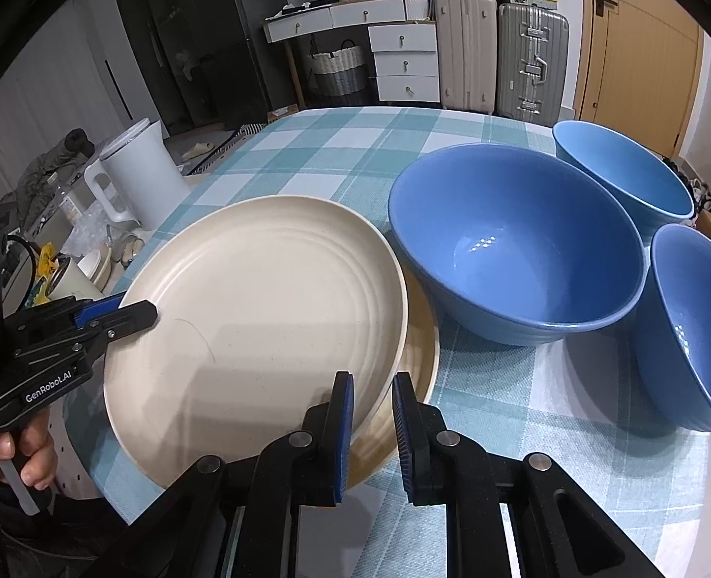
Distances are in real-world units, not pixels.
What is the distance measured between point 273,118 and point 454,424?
5.979ft

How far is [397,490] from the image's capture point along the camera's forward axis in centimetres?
14.1

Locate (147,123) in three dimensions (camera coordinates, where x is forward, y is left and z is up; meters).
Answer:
(0.424, 0.419, 0.336)

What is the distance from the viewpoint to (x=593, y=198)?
0.15m

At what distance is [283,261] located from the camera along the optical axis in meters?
0.19

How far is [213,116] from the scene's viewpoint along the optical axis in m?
1.83

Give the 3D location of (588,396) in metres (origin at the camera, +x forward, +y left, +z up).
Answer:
(0.145, -0.154, -0.069)

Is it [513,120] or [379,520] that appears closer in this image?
[379,520]

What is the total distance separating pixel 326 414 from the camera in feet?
0.30

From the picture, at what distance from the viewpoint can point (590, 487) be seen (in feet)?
0.36

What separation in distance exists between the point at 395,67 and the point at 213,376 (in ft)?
5.42

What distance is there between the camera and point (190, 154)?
5.431ft

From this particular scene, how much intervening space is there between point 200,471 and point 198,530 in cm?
2.0

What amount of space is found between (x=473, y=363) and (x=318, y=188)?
25.3cm

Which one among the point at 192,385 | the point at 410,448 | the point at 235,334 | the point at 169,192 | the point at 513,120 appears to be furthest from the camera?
the point at 169,192

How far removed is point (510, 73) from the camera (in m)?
1.01

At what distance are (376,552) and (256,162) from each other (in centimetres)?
48.1

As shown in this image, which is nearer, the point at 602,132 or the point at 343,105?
the point at 602,132

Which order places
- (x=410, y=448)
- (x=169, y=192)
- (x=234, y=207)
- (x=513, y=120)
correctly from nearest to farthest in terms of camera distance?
(x=410, y=448) → (x=234, y=207) → (x=513, y=120) → (x=169, y=192)

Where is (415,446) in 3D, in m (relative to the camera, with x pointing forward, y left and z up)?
(0.071, -0.016, -0.042)

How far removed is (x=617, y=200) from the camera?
0.493 feet

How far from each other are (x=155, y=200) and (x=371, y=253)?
0.57 metres

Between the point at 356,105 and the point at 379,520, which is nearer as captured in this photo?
the point at 379,520
